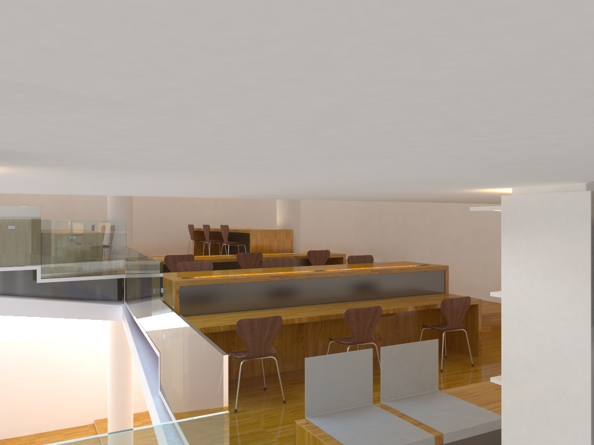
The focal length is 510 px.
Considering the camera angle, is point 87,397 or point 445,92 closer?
point 445,92

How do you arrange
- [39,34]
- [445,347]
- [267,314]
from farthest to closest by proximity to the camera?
1. [445,347]
2. [267,314]
3. [39,34]

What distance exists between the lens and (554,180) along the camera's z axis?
5.13 ft

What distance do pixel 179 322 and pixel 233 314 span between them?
1.03 meters

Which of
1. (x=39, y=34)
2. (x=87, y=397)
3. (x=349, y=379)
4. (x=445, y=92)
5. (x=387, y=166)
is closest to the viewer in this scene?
(x=39, y=34)

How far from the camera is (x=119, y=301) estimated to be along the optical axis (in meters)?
7.42

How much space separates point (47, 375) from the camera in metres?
10.1

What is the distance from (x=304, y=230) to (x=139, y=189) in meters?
9.91

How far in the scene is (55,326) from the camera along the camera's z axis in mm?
10285

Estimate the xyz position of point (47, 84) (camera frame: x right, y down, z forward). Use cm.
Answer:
(-23, -13, 47)

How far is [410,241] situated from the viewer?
863 cm

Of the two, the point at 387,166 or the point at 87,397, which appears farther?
the point at 87,397

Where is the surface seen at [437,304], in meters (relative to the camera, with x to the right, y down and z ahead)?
(1.40, 0.82, 5.14)

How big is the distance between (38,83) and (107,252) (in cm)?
711

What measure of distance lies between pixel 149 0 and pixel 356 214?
9.81 metres

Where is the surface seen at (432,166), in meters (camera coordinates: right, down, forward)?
(0.30, -0.13, 1.15)

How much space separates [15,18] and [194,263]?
5.24 meters

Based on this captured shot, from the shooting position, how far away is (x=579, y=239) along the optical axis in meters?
1.66

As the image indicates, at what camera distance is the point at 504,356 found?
6.29 ft

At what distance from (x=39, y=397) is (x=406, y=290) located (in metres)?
8.08

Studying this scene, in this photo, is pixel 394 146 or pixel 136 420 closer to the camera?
pixel 394 146

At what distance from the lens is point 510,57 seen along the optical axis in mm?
391

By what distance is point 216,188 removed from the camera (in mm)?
1886
